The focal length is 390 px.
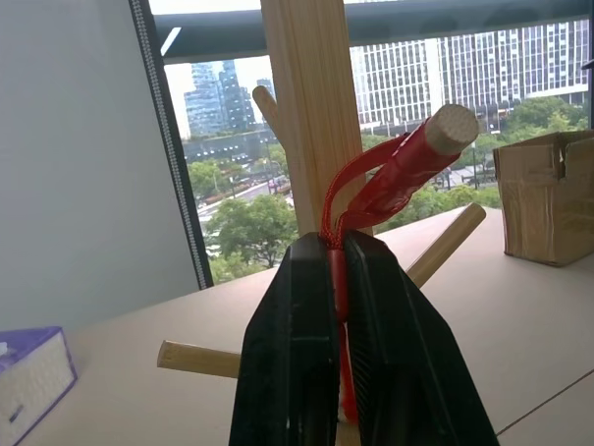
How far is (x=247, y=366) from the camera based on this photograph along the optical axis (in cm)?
6.3

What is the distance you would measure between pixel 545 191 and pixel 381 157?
16.14 inches

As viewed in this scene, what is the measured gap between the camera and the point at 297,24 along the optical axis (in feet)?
0.39

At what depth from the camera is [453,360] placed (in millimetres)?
63

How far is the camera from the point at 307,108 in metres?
0.12

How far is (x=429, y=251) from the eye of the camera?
0.530 ft

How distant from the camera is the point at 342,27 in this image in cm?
12.2

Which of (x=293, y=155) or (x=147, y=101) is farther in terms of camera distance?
(x=147, y=101)

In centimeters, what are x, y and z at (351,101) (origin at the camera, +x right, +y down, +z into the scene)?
(1.8, -4.0, 12.7)

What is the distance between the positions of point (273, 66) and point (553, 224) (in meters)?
0.43

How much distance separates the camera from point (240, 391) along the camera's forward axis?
0.199ft

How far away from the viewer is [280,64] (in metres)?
0.12

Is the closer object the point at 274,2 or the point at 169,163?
the point at 274,2

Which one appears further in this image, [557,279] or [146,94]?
[146,94]

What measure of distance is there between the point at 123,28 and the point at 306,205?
675 millimetres

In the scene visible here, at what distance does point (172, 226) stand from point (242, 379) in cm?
69.1

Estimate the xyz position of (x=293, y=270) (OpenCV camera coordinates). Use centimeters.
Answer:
(-0.1, 0.9, 7.5)

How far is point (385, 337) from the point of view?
0.209 ft

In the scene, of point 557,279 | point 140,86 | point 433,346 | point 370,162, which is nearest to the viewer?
point 433,346

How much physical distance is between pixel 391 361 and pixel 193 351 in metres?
0.09

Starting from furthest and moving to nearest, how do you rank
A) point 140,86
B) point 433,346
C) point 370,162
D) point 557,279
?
point 140,86 > point 557,279 > point 370,162 > point 433,346

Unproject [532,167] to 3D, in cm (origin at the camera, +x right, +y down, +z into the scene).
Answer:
(26.3, -6.2, 43.2)
